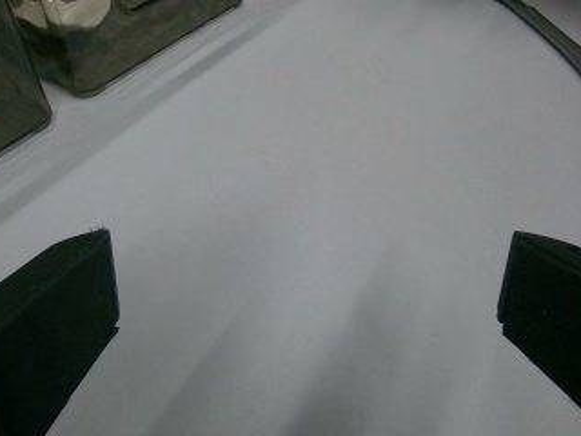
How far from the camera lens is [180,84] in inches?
8.61

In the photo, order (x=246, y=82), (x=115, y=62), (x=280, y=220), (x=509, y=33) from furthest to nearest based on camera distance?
(x=509, y=33) > (x=246, y=82) > (x=115, y=62) > (x=280, y=220)

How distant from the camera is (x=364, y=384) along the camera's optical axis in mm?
132

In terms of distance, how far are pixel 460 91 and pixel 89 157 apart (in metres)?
0.22

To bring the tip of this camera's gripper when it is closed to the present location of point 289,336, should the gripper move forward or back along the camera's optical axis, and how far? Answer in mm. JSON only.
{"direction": "forward", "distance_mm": 24}

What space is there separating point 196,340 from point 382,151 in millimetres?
131

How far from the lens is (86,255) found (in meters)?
0.07

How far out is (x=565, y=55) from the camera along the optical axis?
11.46 inches

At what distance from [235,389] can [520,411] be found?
0.10m

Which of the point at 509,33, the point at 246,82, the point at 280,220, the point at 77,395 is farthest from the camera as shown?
the point at 509,33

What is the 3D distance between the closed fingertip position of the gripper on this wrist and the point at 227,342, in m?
0.05

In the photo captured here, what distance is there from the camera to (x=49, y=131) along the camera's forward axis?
7.20 inches

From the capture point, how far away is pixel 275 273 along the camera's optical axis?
0.15m

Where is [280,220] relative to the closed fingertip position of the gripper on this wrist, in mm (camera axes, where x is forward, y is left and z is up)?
(55, 9, 6)

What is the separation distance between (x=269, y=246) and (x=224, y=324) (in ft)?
0.12

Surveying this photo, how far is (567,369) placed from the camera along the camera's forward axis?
0.229ft

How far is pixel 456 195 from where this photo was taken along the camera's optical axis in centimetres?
19.2

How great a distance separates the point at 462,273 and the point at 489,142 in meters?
0.09

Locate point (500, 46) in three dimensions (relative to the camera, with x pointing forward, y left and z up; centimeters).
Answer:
(29.1, -15.1, 12.4)

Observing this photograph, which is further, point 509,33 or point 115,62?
point 509,33

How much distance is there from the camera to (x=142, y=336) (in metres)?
0.13

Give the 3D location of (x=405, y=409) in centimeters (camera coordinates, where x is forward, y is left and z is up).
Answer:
(12.8, -3.7, -6.2)

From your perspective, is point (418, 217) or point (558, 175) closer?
point (418, 217)

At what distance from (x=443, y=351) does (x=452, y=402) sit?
1.7 cm

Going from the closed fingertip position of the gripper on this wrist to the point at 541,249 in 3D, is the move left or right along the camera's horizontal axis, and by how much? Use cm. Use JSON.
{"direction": "right", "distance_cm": 4.2}

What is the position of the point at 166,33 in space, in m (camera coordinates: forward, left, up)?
(0.223, 0.072, 0.106)

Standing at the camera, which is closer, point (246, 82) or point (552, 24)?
point (246, 82)
